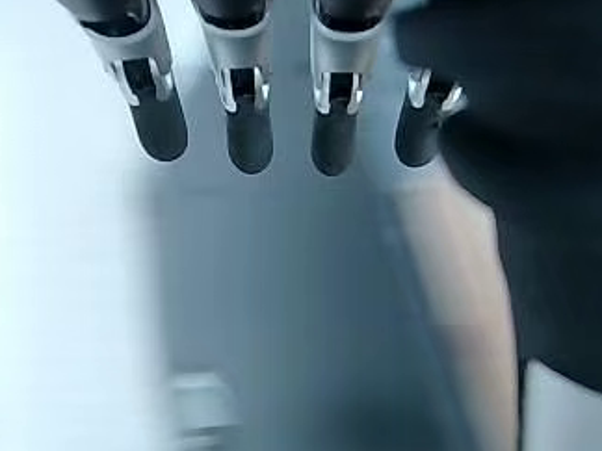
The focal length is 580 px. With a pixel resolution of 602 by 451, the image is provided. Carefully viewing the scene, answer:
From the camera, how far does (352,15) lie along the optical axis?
0.522ft

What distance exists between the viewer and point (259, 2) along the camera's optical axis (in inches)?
5.87

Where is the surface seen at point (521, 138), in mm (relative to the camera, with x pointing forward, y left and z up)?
(66, -24, 9)

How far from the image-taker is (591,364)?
7.2 centimetres

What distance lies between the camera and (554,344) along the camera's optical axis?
0.075 metres

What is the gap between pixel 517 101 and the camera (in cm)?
6.4

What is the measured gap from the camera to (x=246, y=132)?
192 millimetres

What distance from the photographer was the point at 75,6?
11.5cm

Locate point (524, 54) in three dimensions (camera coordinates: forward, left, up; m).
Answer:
(0.060, -0.022, 0.016)

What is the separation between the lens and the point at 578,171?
0.204 feet

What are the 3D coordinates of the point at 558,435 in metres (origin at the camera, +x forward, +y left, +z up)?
(0.080, -0.037, -0.030)

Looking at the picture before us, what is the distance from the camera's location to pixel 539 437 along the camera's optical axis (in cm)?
8.7
